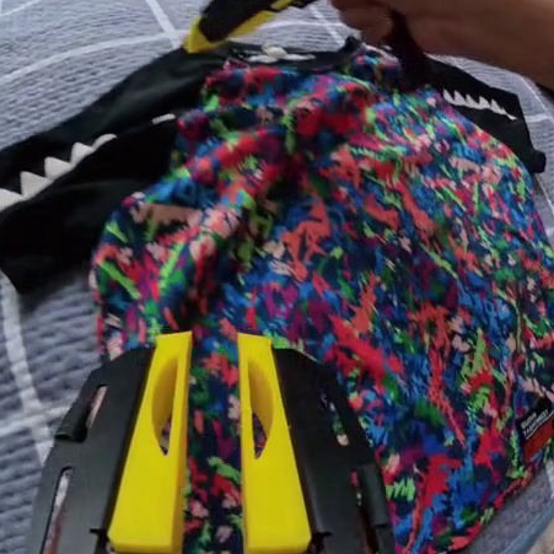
estimated depth of the spot at 43,342: 15.9 cm
the spot at 107,166 depth: 19.6 cm
true distance the spot at 392,259 to the spot at 468,295: 6.9 cm
the spot at 445,509 camera range: 17.1 cm
deeper of the spot at 6,205 and the spot at 468,295: The spot at 468,295
the spot at 392,259 camera depth: 23.4 cm
the spot at 199,76 observed depth: 23.9 cm
straight-line distance the spot at 107,166 to the spot at 445,509: 30.0 cm
